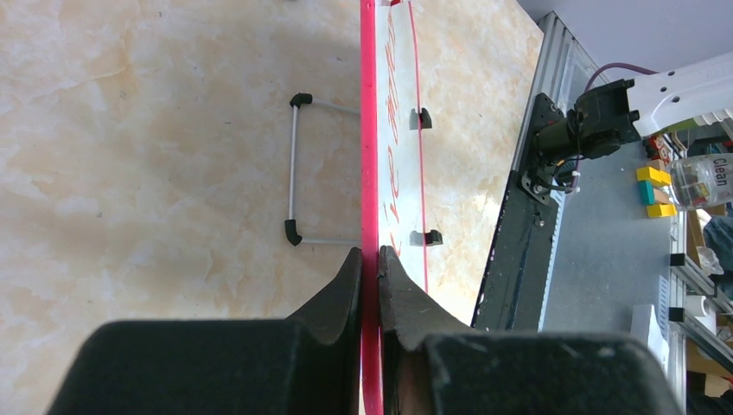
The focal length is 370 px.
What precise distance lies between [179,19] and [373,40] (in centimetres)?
27.4

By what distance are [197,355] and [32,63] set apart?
363 mm

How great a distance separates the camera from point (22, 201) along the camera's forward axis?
0.853ft

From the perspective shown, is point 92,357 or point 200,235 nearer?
point 92,357

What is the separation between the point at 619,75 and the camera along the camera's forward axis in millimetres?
801

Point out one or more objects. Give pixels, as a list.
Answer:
- wire stand (293,169)

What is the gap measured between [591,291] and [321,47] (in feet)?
1.88

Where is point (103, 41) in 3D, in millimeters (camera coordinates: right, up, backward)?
(-223, 137, -305)

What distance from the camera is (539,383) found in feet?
0.10

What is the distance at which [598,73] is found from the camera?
2.481 ft

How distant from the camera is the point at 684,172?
2.811ft

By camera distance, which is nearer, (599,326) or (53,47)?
(53,47)

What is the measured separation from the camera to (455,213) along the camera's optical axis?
48.9cm

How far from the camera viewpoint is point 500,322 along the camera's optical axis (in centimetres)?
49.4

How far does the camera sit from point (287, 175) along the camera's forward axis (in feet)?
1.22

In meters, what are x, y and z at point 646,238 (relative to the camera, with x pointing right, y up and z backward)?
(0.579, -0.064, -0.780)

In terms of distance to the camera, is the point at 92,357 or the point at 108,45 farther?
the point at 108,45

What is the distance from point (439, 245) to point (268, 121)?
0.25m
